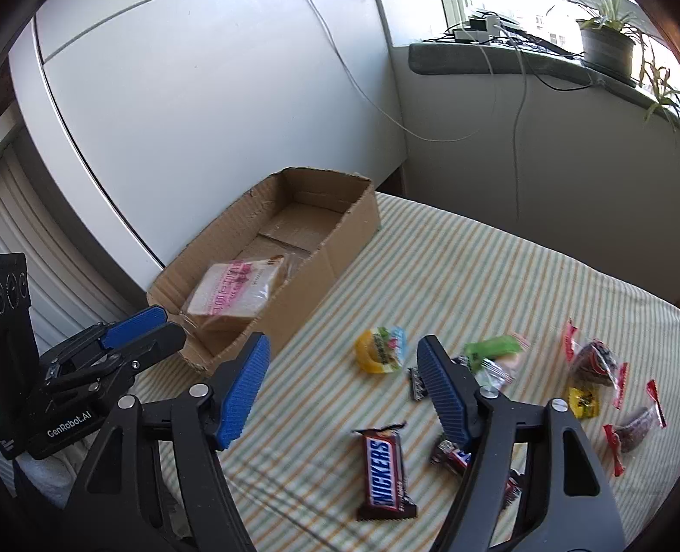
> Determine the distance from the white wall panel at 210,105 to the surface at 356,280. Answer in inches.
11.1 inches
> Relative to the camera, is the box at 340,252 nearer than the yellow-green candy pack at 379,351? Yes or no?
No
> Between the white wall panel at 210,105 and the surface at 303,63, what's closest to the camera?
The white wall panel at 210,105
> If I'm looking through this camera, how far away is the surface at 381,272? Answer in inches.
10.7 inches
